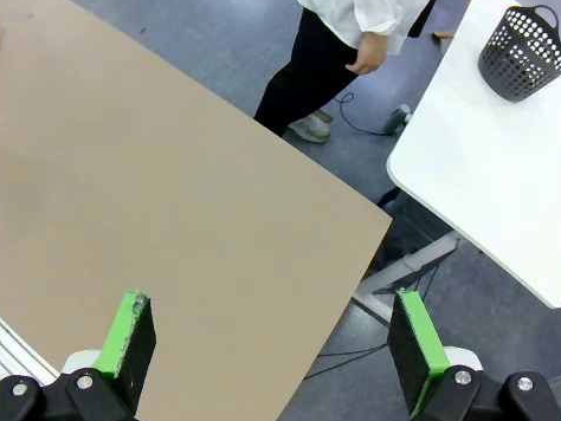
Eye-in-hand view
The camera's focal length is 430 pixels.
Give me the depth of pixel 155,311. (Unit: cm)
66.5 centimeters
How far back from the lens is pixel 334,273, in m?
0.771 meters
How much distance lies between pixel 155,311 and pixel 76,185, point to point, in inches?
10.6 inches
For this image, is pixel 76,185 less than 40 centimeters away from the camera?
No
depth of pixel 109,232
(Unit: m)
0.694 meters
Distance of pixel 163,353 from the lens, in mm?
644 millimeters
